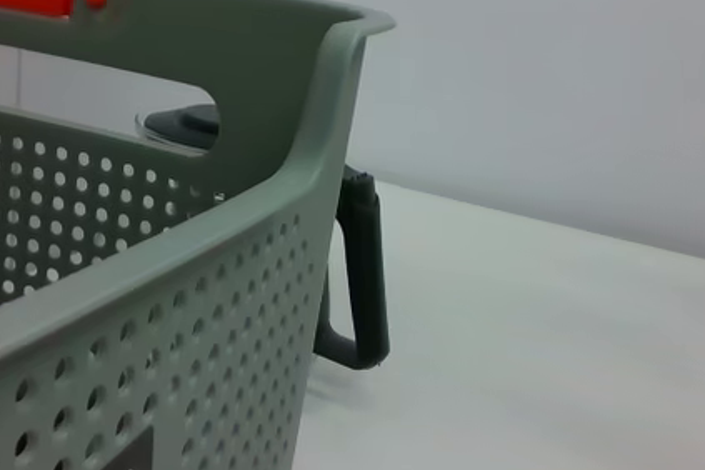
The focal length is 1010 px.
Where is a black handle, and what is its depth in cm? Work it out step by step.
Position in the image: (362, 270)
Edges: (348, 366), (376, 192)
Apparent size = √((376 - 348)² + (366 - 192)²) = 176 px
Physical size ≈ 8.4 cm
Distance = focal length · physical size / apparent size = 1010 · 8.4 / 176 = 48.2 cm
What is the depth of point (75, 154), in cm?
39.4
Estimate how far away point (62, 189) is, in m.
0.398
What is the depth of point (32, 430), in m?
0.174
